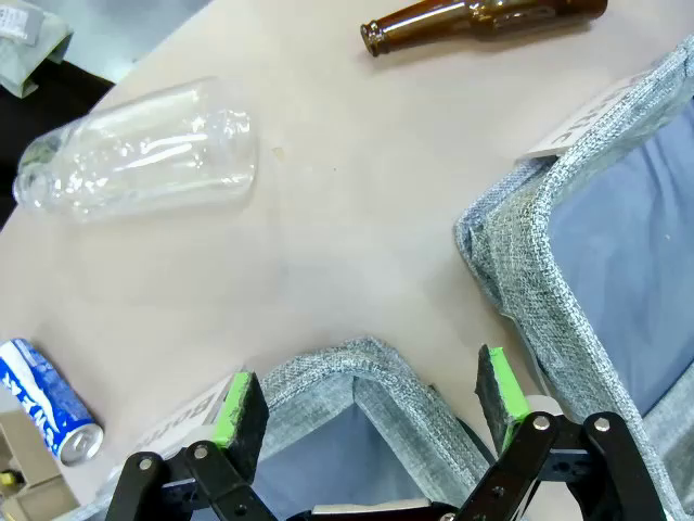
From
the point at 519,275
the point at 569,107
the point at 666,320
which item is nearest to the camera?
the point at 519,275

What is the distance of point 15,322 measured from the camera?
11.78 inches

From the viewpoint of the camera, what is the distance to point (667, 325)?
20.5 cm

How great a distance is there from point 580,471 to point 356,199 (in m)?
0.204

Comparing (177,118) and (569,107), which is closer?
(569,107)

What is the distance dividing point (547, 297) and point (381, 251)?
131mm

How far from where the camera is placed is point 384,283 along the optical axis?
24.4 centimetres

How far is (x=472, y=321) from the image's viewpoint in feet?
0.768

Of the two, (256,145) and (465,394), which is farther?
(256,145)

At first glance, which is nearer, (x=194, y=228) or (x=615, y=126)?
(x=615, y=126)

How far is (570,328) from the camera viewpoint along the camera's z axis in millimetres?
122

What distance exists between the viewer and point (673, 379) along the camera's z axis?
0.199 m

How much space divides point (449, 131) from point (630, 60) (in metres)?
0.183

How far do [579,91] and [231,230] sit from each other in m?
0.274

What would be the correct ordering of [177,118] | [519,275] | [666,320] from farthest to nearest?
1. [177,118]
2. [666,320]
3. [519,275]

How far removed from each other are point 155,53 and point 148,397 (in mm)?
299

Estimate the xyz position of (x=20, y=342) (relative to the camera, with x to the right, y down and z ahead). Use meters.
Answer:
(-0.312, 0.071, 0.273)

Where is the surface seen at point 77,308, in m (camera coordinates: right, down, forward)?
(-0.235, 0.036, 0.283)

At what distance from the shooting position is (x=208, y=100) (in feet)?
0.908

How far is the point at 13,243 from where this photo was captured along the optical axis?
308 millimetres

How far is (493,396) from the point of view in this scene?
0.115 meters

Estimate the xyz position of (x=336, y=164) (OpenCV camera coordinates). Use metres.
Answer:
(-0.008, -0.069, 0.256)

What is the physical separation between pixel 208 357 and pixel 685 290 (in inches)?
13.65
